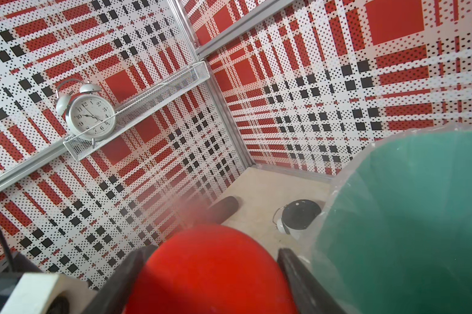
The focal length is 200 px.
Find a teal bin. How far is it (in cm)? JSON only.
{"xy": [400, 252], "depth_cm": 23.6}
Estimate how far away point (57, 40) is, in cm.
54.1
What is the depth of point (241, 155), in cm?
88.0
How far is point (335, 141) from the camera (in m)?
0.562
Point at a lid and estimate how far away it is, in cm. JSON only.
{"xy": [299, 213], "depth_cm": 47.9}
